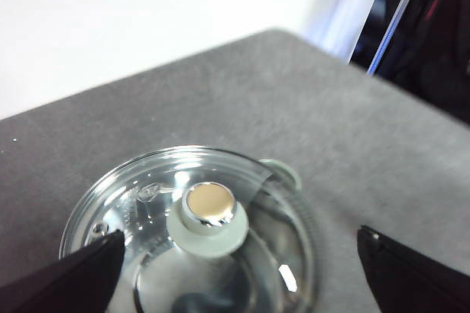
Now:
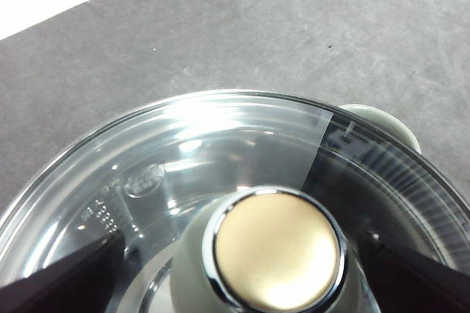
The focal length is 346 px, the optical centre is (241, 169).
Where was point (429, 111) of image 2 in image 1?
[333, 172]
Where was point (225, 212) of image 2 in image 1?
[190, 191]
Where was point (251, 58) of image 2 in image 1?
[219, 130]
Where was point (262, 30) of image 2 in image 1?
[228, 112]
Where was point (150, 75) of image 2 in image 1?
[149, 135]
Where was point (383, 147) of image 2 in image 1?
[276, 180]
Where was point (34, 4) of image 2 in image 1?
[71, 83]
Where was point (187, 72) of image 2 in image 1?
[174, 135]
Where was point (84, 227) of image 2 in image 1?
[117, 209]
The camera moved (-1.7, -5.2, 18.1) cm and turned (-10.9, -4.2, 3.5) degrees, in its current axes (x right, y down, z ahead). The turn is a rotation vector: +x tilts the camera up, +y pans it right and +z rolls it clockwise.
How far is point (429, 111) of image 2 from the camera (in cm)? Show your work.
Same point in image 1: (333, 172)
Lens distortion: small
Corrected for the turn = (333, 172) rotated by (10.9, 4.2, -3.5) degrees = (361, 98)
Shift in x = 361 - 429 = -68 px
Pixels from centre = 361 - 241 = 120 px
Depth = (focal length · move right - pixels from centre · move ahead) / shift = (346 · (-1.7) - 120 · 18.1) / (-68) = (-588.2 - 2172) / (-68) = -2760.2 / (-68) = 40.6 cm
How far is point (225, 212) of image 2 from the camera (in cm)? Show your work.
Same point in image 1: (190, 191)
Lens distortion: small
Corrected for the turn = (190, 191) rotated by (10.9, 4.2, -3.5) degrees = (215, 127)
Shift in y = 127 - 212 = -85 px
Pixels from centre = 127 - 169 = -42 px
Depth = (focal length · move down - pixels from centre · move ahead) / shift = (346 · (-5.2) - (-42) · 18.1) / (-85) = (-1799.2 - (-760.2)) / (-85) = -1039 / (-85) = 12.2 cm
